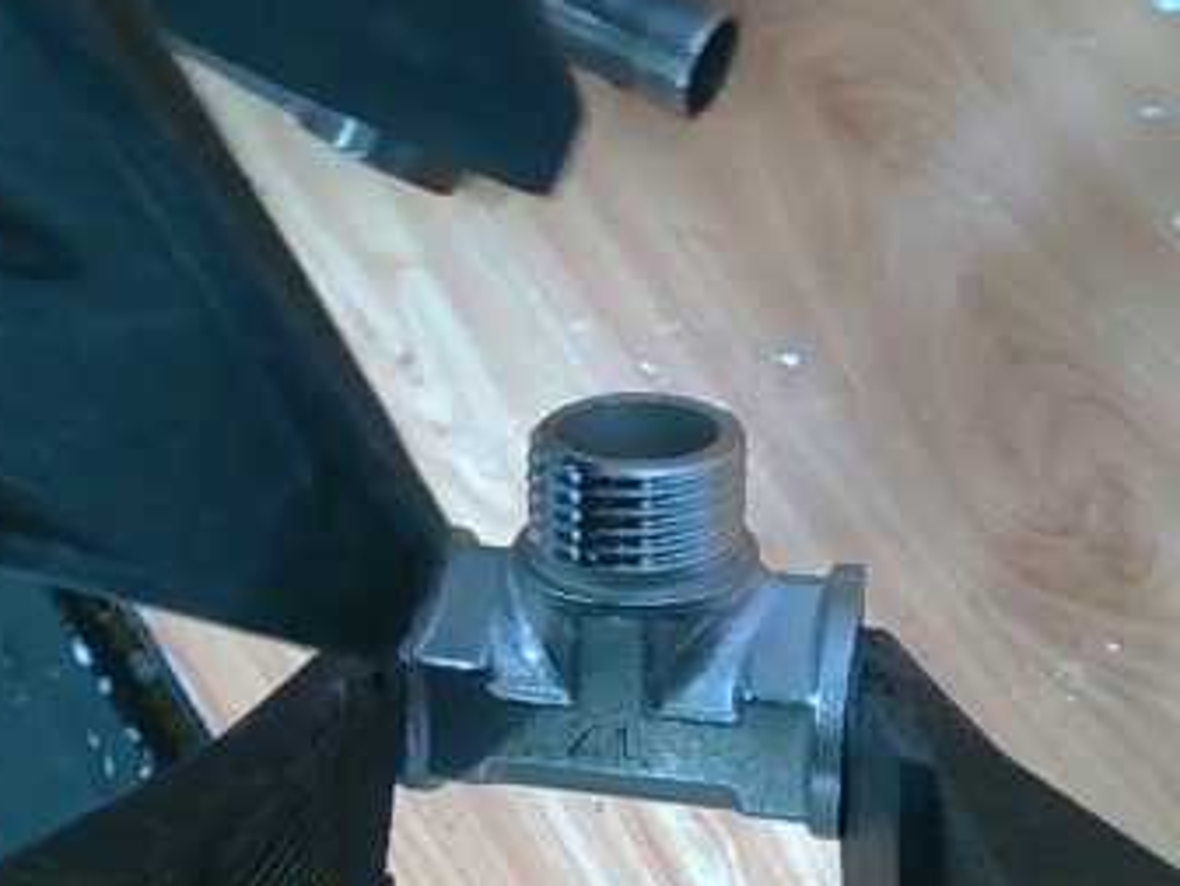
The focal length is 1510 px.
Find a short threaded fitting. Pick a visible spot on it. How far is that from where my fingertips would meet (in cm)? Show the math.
Where the fingertips would meet: at (629, 665), depth: about 14.9 cm
Short threaded fitting: at (635, 457), depth: about 13.0 cm
Ahead = object depth - fingertip depth = 13.0 - 14.9 = -1.9 cm
Right of the fingertips: about 0.1 cm
Down from the fingertips: about -2.0 cm
Total distance = sqrt(ahead^2 + right^2 + down^2) = sqrt((-1.9)^2 + 0.1^2 + (-2.0)^2) = 2.8 cm
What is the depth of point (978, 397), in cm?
24.5
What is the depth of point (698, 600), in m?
0.132
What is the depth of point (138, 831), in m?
0.094
